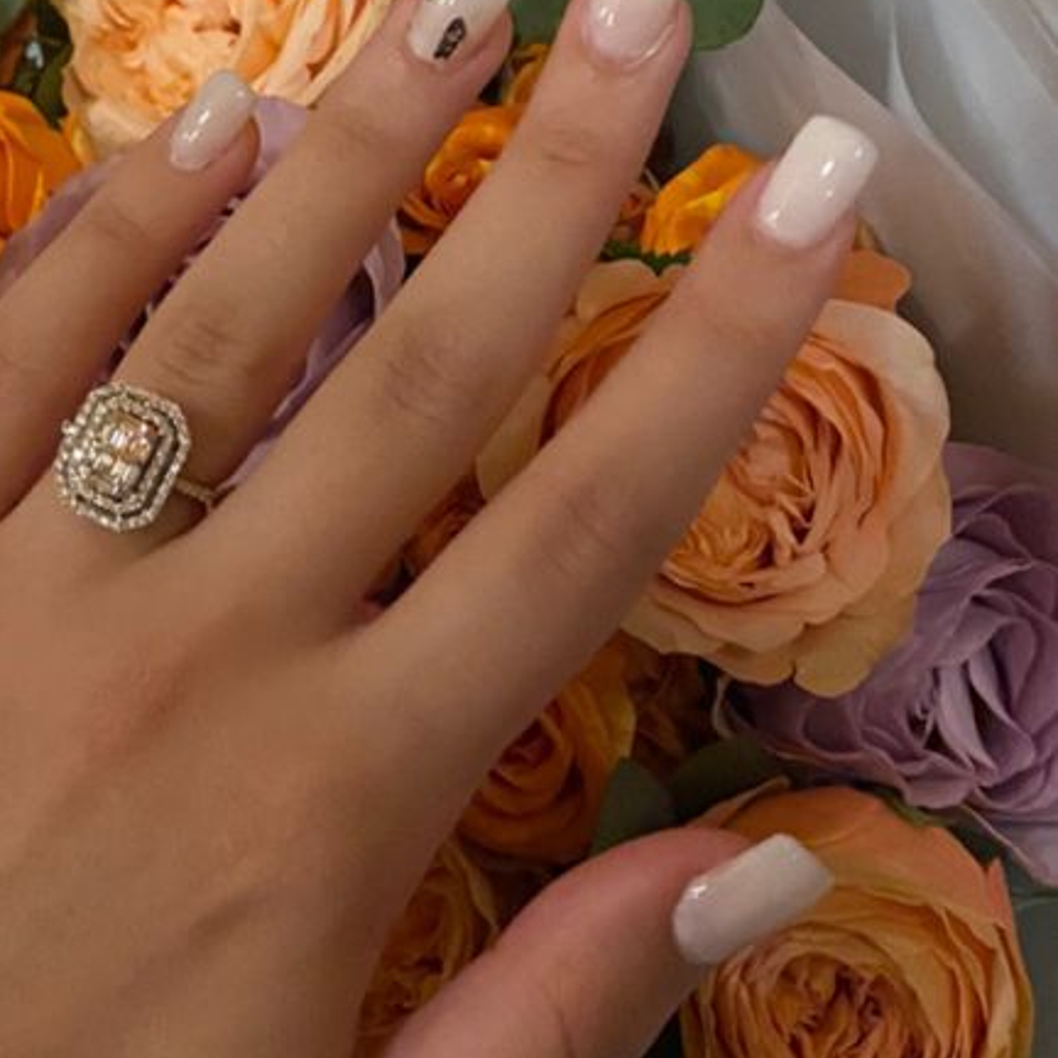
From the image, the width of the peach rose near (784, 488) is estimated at 7.0 cm.
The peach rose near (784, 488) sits 48.1 cm from the camera.
